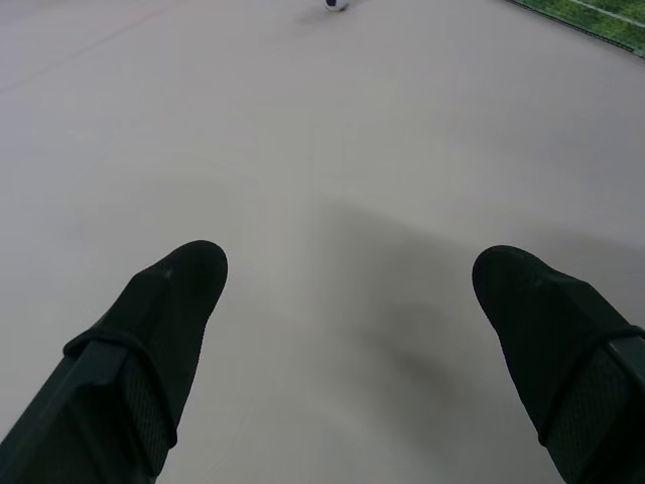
extra camera distance pixel (339, 389) compared to pixel (135, 331) = 4.7 cm.
range to pixel (197, 268) = 8.8 cm.
closest between pixel (390, 206) and pixel (642, 339) = Pixel (642, 339).
pixel (419, 409) depth = 9.9 cm.
depth of pixel (497, 295) = 9.2 cm.
